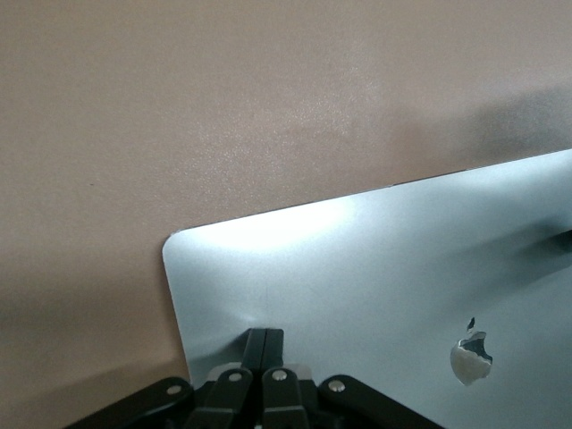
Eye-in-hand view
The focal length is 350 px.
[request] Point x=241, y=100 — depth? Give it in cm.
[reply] around 16.7 cm
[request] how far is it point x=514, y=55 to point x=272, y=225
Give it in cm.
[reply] around 20.4 cm
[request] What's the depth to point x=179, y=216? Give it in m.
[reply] around 0.157 m
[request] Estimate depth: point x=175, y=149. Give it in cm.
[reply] around 15.7 cm
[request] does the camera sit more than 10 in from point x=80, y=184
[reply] nope
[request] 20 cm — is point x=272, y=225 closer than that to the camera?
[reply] yep
